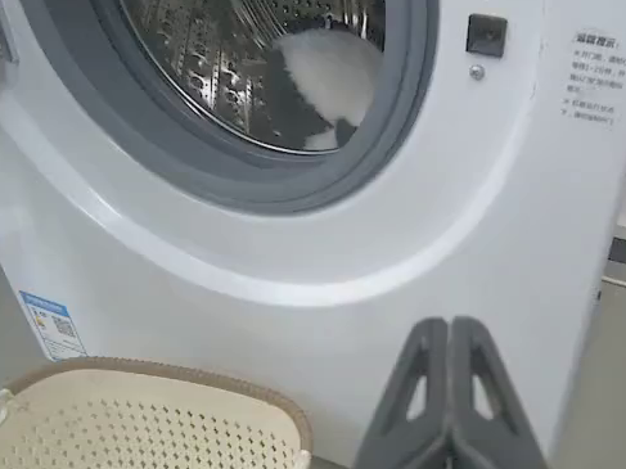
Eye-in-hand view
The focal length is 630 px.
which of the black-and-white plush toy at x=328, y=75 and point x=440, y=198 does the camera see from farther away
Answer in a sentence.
For the black-and-white plush toy at x=328, y=75 versus point x=440, y=198, the deeper object is the black-and-white plush toy at x=328, y=75.
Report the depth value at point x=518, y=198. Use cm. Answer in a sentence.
The distance between the lens and point x=518, y=198 is 38.8 centimetres.
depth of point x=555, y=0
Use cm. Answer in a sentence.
Measured from the camera, point x=555, y=0 is 32.2 centimetres away.
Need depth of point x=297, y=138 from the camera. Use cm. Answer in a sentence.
From where the picture was taken, point x=297, y=138 is about 70.6 centimetres away.
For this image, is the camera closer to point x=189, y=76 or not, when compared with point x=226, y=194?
No.
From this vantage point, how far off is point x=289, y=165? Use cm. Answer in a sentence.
From where the picture was taken, point x=289, y=165 is about 57.3 centimetres away.
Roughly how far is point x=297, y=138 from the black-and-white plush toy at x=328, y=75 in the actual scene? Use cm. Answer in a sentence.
Point x=297, y=138 and the black-and-white plush toy at x=328, y=75 sit about 7.4 centimetres from each other.
